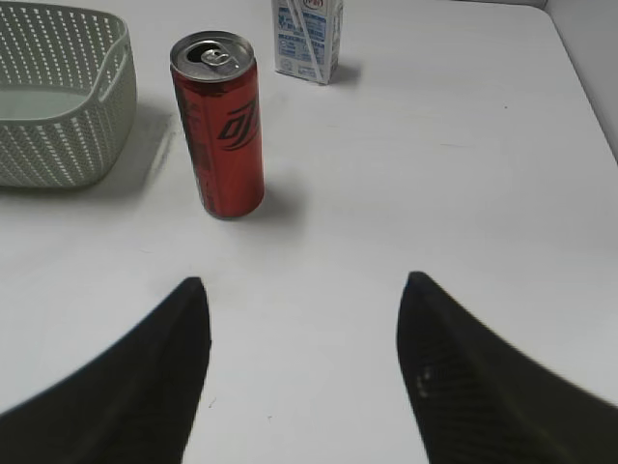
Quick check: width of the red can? 51 mm
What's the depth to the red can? 288 mm
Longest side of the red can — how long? 139 mm
